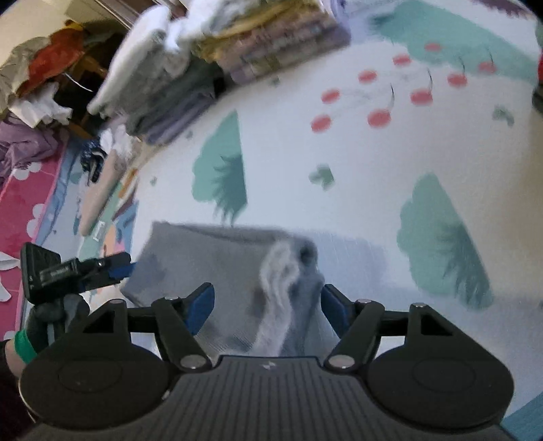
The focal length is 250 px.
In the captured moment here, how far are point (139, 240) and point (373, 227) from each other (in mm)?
366

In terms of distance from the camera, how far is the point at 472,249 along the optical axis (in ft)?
0.41

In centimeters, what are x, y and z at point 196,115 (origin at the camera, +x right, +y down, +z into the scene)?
(-14.1, -22.6, 44.9)

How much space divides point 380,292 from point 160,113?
487 mm

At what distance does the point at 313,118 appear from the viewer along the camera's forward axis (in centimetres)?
25.8

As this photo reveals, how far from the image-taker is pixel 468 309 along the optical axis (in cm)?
11.2

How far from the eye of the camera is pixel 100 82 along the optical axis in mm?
771

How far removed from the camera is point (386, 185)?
0.589ft

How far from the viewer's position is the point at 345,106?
0.780 ft

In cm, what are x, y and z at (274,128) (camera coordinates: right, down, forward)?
(0.8, -12.4, 29.1)

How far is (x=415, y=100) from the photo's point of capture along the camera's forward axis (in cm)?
18.9

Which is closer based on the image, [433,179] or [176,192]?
[433,179]

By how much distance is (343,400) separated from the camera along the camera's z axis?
43mm

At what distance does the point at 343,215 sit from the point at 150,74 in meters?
0.42

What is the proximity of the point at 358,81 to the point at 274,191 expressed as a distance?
165mm

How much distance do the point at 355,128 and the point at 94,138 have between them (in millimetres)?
1201

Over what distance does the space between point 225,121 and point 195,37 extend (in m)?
0.15

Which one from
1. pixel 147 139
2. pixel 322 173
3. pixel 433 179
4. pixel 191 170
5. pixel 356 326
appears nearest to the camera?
pixel 356 326

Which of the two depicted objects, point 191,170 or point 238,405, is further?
point 191,170

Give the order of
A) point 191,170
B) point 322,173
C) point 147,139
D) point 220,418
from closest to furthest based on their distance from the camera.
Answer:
point 220,418 < point 322,173 < point 191,170 < point 147,139

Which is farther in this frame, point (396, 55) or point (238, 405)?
point (396, 55)

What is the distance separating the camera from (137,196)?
0.48m

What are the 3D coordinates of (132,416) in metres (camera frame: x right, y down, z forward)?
(-0.027, 0.037, 0.035)
